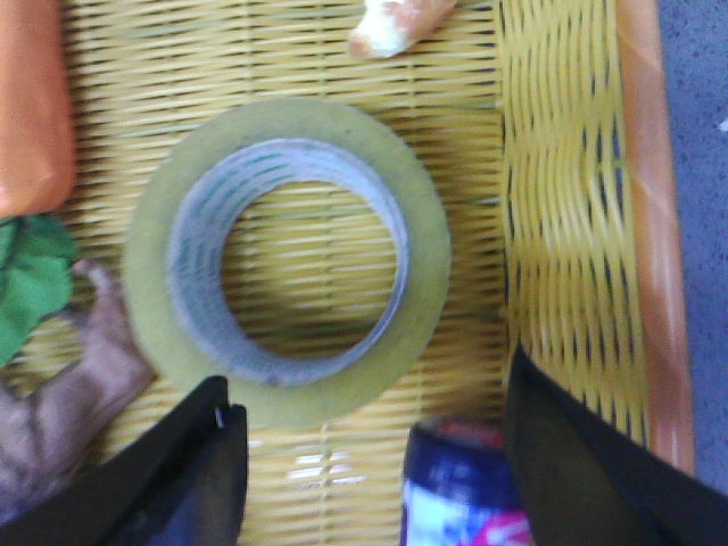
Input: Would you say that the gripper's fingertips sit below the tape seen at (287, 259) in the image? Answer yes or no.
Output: yes
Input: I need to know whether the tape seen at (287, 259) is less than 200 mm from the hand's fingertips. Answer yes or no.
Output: yes
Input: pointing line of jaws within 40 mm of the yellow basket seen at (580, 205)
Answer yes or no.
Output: no
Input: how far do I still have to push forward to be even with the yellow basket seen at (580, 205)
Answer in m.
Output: approximately 0.090 m
